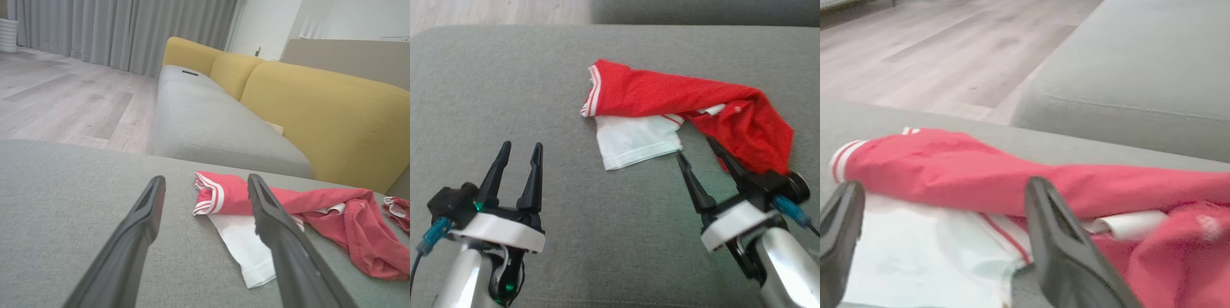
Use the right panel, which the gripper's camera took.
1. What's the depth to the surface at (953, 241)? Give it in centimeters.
22.9
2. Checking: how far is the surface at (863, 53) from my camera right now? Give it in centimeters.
192.3
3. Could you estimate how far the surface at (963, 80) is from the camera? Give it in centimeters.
159.8
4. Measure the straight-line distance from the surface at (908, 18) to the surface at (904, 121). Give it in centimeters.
246.1
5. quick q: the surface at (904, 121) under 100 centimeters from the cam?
yes
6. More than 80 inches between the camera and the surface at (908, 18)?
yes
